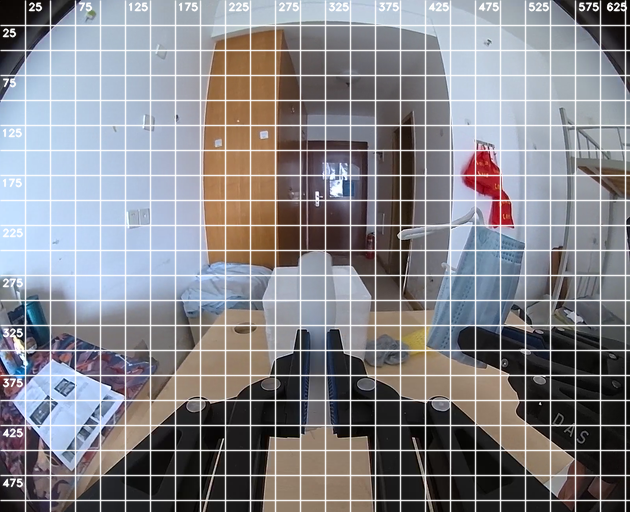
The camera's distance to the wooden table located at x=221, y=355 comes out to 0.5m.
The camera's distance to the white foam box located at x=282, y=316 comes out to 0.4m.
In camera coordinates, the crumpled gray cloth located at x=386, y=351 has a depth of 0.5m.
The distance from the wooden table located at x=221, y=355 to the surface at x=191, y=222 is 1.3m.
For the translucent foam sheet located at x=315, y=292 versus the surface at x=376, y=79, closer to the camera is the translucent foam sheet located at x=315, y=292.
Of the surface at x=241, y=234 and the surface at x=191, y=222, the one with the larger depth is the surface at x=241, y=234.
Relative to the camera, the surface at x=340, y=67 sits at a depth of 1.9m.
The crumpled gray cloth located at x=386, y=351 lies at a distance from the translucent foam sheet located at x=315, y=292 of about 0.4m.
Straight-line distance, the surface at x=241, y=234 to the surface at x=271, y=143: 0.7m.
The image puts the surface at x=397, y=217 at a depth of 3.0m.
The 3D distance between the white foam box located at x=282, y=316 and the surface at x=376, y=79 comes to 3.0m.
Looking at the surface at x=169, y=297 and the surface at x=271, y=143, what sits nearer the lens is the surface at x=169, y=297.
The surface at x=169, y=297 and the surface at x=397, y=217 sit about 2.7m from each other.
